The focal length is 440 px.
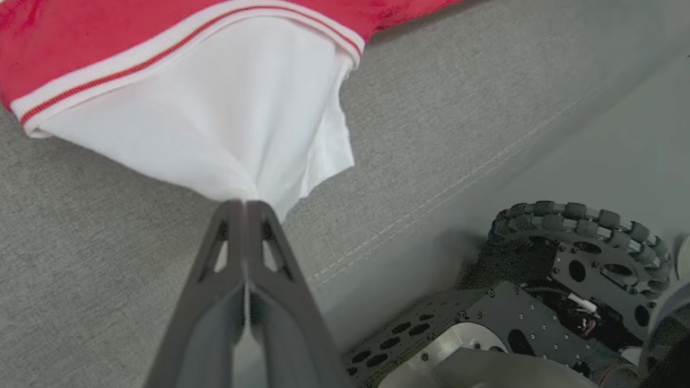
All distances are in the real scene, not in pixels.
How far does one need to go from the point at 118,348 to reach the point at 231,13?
14.8cm

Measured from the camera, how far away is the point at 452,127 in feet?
0.938

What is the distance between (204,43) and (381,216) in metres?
0.139

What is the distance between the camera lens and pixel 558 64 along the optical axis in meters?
0.334

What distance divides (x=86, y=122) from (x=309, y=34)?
0.088 meters

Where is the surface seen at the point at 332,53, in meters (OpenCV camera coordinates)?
(-0.005, -0.056, 0.176)

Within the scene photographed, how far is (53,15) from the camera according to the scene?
167 millimetres

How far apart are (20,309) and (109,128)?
96mm

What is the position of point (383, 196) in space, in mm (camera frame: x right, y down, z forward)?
(20, 1, 252)

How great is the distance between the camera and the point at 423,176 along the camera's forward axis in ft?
0.880

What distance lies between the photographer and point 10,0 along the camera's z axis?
0.164 m

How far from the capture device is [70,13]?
0.551ft

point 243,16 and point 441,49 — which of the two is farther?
point 441,49

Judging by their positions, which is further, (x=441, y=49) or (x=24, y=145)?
(x=441, y=49)

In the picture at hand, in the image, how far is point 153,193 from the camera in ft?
0.630

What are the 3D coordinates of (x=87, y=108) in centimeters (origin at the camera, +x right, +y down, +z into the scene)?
(-8.4, -2.8, 13.0)

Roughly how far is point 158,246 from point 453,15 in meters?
0.240

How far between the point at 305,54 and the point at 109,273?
0.411 feet

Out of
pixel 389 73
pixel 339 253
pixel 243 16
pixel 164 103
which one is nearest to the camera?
pixel 164 103

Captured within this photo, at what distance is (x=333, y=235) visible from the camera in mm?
231

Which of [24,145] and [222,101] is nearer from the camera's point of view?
[222,101]

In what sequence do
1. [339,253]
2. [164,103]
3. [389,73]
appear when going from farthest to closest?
[389,73], [339,253], [164,103]

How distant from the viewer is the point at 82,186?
0.177 m
